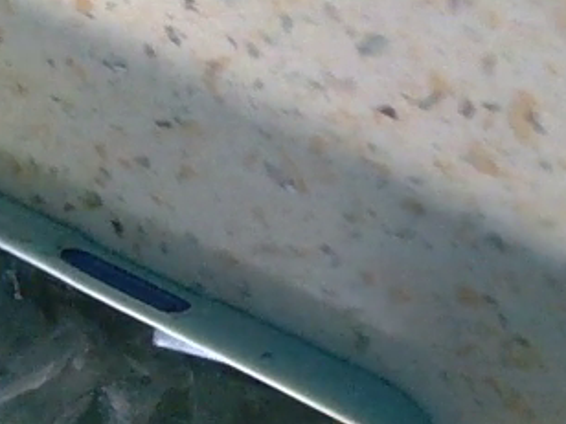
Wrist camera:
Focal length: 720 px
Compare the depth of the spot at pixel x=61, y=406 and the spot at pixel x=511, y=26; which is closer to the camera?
spot at pixel x=511, y=26

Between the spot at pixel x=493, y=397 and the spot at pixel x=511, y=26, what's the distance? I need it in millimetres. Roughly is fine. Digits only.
46

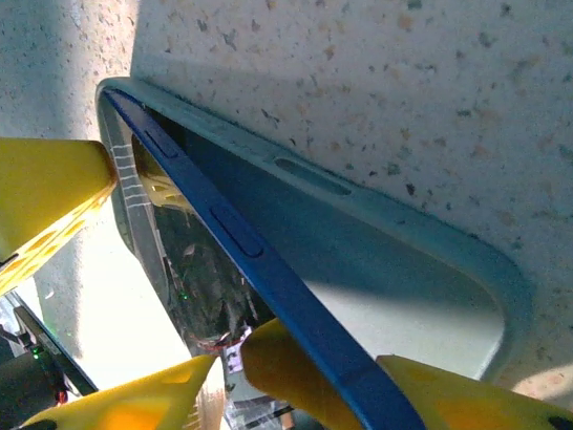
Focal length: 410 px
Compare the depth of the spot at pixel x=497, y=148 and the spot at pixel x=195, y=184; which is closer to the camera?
spot at pixel x=497, y=148

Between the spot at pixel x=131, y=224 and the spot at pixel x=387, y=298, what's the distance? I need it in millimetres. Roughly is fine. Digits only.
102

